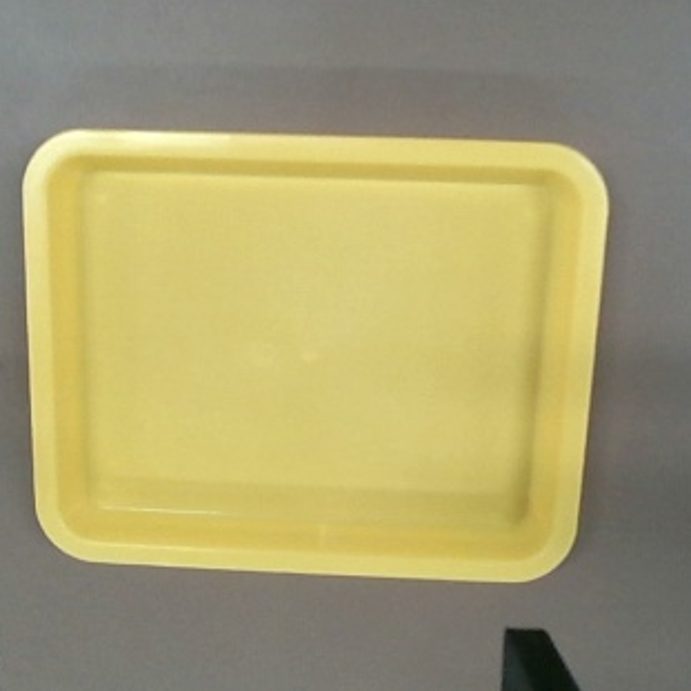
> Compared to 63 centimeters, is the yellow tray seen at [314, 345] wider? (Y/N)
N.
